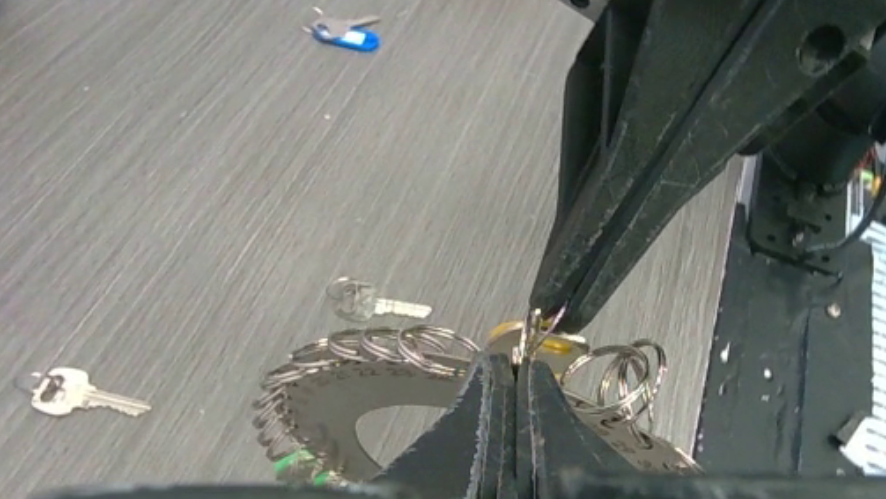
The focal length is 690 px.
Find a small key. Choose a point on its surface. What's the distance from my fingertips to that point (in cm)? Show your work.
Where the fingertips would meet: pixel (512, 369), depth ≈ 14.9 cm
Small key: pixel (356, 302), depth ≈ 39.5 cm
Ahead = object depth - fingertip depth = 39.5 - 14.9 = 24.6 cm
Right of the fingertips ≈ -9.5 cm
Down from the fingertips ≈ -0.8 cm
Distance = sqrt(ahead^2 + right^2 + down^2) = sqrt(24.6^2 + (-9.5)^2 + (-0.8)^2) = 26.4 cm
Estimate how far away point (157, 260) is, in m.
0.385
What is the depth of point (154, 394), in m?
0.344
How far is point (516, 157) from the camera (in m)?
0.482
